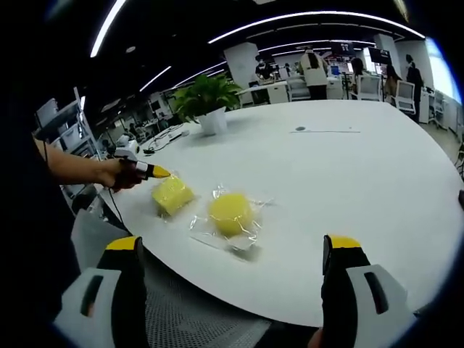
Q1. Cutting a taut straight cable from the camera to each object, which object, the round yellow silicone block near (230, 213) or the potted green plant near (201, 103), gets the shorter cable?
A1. the round yellow silicone block

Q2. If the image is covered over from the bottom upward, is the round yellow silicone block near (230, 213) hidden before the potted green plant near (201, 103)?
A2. yes

